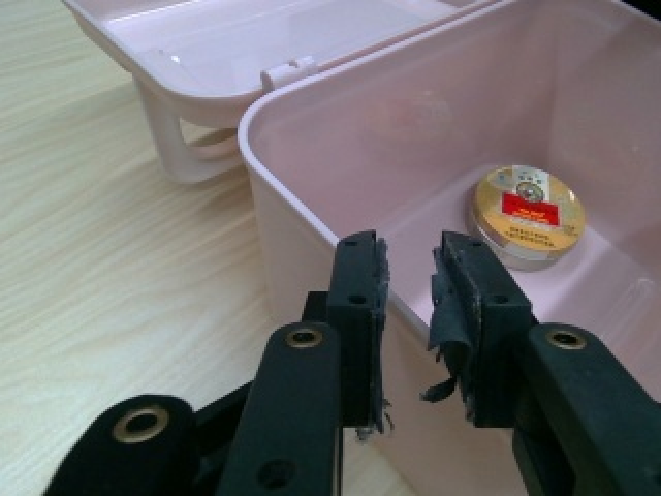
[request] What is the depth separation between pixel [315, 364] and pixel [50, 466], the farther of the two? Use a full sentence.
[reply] Measured from the camera, pixel [50, 466] sits behind pixel [315, 364] by 5.4in.
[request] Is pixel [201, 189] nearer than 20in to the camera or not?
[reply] Yes
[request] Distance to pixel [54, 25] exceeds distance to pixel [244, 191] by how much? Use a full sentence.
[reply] How much farther pixel [54, 25] is than pixel [244, 191] from the camera: 3.7in.
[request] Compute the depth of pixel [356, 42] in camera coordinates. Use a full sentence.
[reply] The distance from the camera to pixel [356, 42] is 10.3in.
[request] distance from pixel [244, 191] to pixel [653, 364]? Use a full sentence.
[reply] The distance from pixel [244, 191] to pixel [653, 364] is 10.5in.
